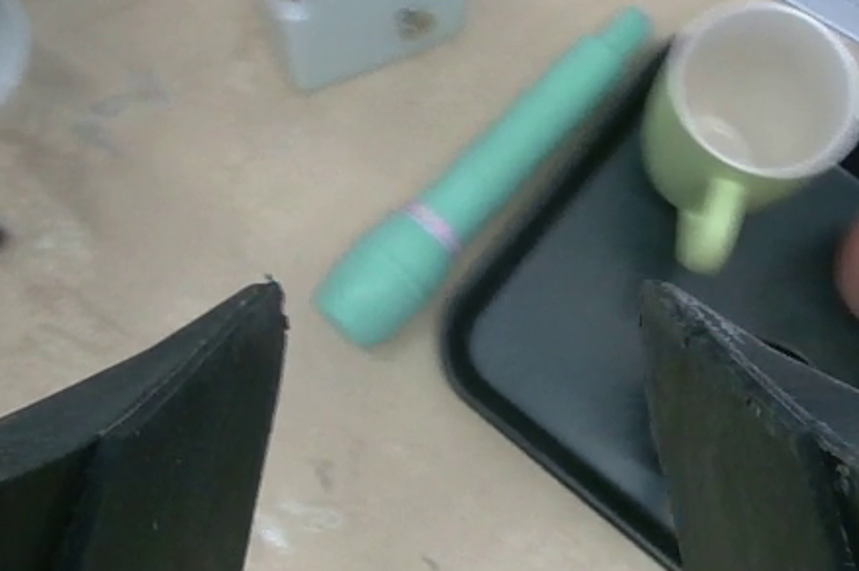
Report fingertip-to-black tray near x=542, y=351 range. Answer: 11.2 inches
